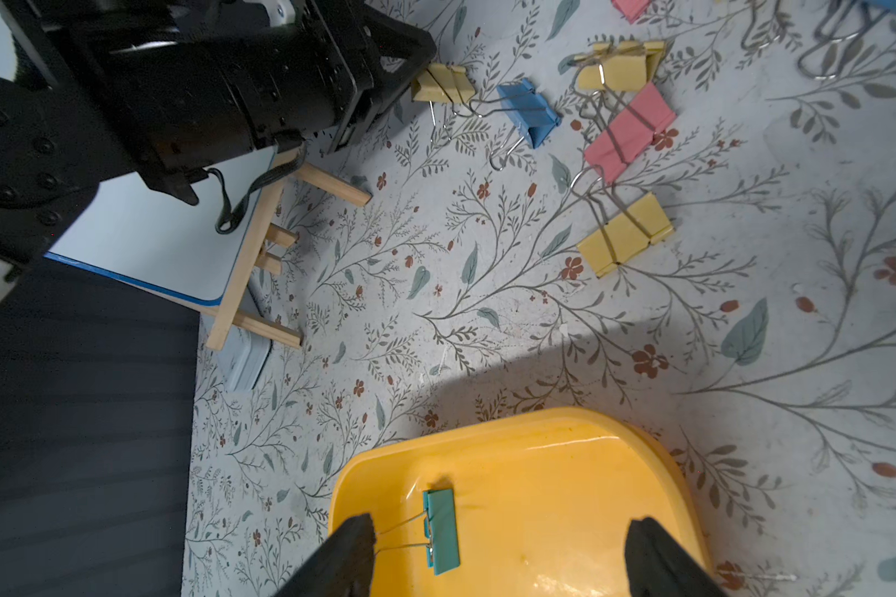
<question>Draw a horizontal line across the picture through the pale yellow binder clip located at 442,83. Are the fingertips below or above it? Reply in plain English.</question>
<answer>In the picture, the fingertips are below the pale yellow binder clip located at 442,83.</answer>
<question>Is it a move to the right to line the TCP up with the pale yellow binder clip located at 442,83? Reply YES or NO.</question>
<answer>NO.</answer>
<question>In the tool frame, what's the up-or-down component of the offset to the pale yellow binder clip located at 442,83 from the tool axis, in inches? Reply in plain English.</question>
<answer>You need 4.6 inches up.</answer>
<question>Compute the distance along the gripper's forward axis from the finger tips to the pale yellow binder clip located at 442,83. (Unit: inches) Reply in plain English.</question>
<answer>About 11.7 inches, forward only.</answer>
